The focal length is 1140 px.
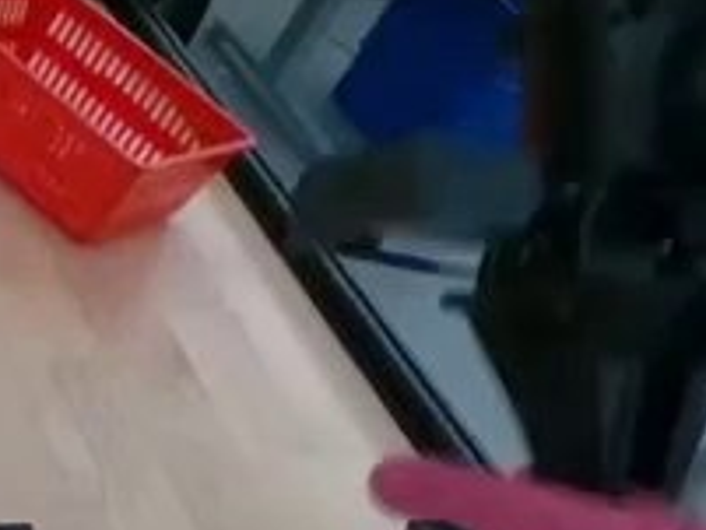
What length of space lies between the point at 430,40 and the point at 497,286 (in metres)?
3.293

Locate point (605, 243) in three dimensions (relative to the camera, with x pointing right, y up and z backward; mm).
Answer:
(59, 4, -299)

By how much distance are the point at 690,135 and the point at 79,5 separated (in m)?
0.398

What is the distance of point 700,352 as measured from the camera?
317 millimetres

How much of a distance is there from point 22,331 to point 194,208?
0.629ft

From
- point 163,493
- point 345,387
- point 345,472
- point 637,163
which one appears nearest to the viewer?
point 637,163

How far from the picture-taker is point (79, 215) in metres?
0.514

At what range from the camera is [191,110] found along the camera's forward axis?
1.940ft

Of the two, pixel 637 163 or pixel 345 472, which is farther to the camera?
pixel 345 472

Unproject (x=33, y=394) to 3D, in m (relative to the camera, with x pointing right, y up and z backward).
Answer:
(-0.121, -0.049, -0.419)

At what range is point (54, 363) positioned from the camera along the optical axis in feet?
1.445

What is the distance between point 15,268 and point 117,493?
0.417 ft

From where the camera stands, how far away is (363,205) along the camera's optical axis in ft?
0.855

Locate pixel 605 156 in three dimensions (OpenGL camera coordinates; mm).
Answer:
(59, 25, -298)

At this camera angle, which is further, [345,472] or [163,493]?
[345,472]

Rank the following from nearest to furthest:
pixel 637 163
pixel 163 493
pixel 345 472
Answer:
1. pixel 637 163
2. pixel 163 493
3. pixel 345 472

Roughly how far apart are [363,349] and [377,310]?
24 millimetres

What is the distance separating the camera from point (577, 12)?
0.306 metres

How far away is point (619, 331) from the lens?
0.994ft

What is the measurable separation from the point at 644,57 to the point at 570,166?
1.22 inches

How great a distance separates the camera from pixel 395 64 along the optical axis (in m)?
3.603

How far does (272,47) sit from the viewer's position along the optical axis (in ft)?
11.391
